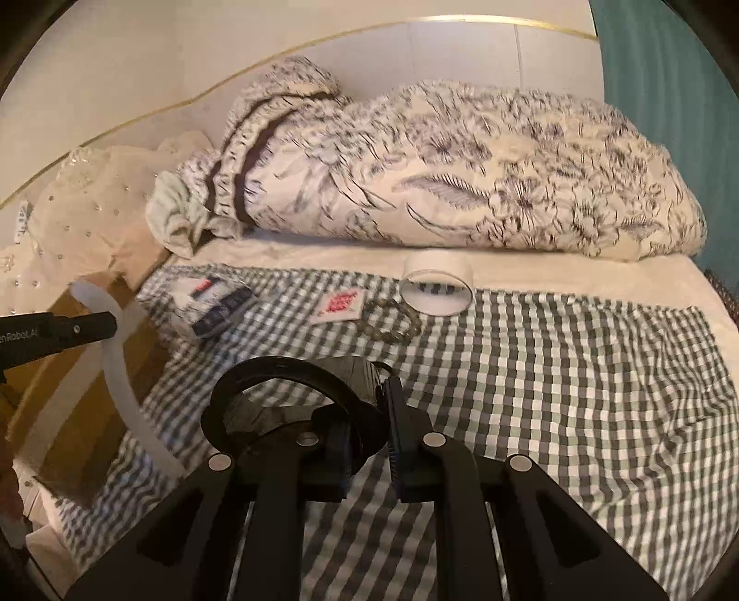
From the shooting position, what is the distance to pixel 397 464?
2.64 inches

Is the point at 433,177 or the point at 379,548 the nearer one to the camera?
the point at 379,548

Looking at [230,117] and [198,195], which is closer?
[198,195]

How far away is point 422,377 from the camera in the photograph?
0.258 metres

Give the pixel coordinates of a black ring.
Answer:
(277, 398)

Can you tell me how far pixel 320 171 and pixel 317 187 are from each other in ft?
0.091

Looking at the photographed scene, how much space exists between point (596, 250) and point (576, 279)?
8.3 cm

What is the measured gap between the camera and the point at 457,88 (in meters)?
0.464

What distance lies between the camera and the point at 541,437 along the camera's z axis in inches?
7.30

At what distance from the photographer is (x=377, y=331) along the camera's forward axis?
310 millimetres

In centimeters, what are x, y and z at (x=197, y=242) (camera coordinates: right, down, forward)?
(-44.1, -17.5, 62.2)

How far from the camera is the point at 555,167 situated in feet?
1.080

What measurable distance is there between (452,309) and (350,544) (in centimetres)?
26.0

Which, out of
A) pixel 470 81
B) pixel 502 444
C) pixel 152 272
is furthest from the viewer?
pixel 470 81

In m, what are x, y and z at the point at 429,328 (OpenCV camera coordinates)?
(0.065, 0.020, 0.305)

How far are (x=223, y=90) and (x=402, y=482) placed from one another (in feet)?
5.780

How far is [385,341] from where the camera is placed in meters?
0.299

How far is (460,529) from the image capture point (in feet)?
0.139
